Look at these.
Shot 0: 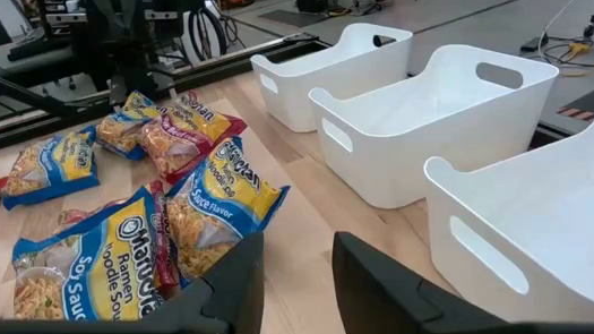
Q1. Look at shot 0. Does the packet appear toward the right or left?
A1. left

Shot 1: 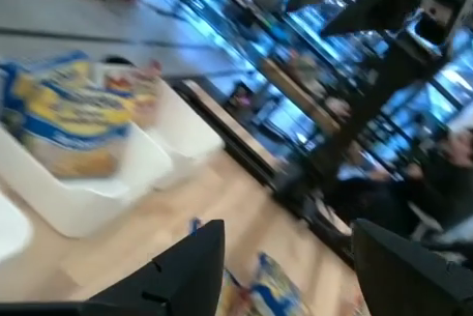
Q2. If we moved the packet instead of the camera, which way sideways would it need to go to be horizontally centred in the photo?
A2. right

